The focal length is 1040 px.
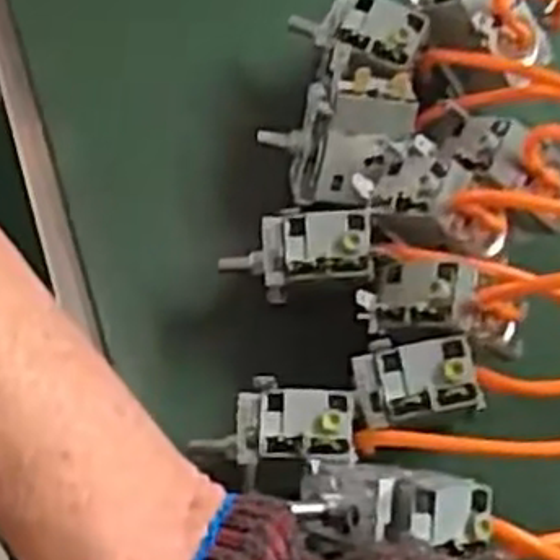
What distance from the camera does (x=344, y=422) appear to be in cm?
34.0

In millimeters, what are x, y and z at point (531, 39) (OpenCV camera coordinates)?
(95, -91, 416)

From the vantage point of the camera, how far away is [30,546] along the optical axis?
0.845ft

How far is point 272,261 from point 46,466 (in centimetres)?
13.5

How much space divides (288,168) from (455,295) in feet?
0.296

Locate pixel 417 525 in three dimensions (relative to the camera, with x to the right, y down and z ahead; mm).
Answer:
(38, 69, 298)

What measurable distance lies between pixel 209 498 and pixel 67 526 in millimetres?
42

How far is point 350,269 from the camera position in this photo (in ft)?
1.196

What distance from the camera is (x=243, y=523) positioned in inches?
10.64

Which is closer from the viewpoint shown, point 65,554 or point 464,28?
point 65,554

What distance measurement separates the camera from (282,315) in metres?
0.397

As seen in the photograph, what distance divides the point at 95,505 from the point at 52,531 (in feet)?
0.041

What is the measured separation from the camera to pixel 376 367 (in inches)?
13.77

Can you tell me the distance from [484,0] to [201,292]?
15.0 centimetres

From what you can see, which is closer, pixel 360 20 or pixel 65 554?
pixel 65 554

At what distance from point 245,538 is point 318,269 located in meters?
0.124

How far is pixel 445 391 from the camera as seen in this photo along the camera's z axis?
344mm

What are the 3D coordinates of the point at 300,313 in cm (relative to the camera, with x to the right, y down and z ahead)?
(0.7, 1.3, 39.7)

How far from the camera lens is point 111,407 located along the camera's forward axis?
27.8 cm

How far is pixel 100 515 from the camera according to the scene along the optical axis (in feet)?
0.845
